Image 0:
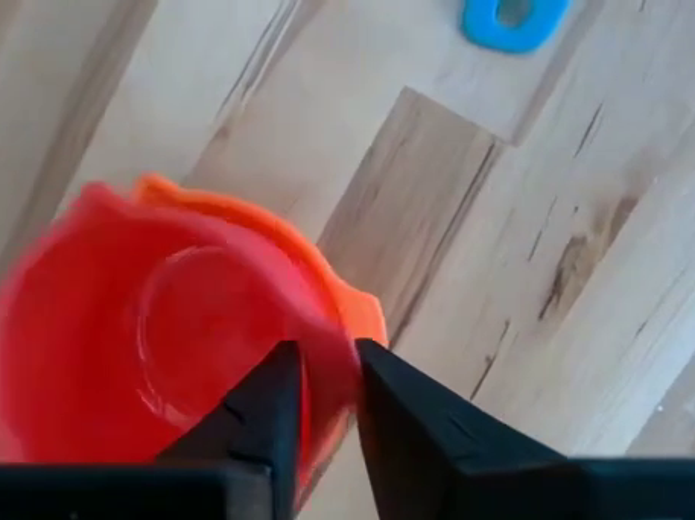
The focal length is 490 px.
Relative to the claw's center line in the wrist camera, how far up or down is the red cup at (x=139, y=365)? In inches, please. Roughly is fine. 1 inch down
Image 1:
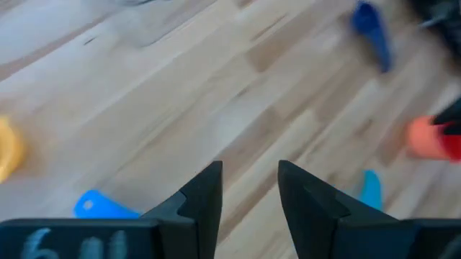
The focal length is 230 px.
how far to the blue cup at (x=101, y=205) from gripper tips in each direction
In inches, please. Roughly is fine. 6 inches left; 4 inches down; 5 inches forward
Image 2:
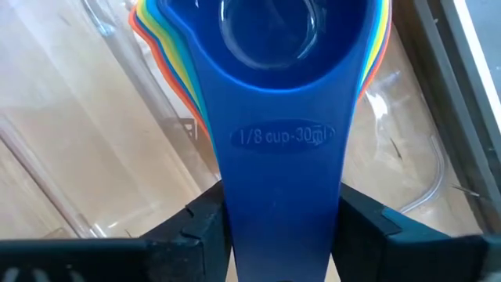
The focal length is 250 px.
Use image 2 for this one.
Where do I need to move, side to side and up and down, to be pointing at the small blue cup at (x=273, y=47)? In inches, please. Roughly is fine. 0 inches left; 2 inches up
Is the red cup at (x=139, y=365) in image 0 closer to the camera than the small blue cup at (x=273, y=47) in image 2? no
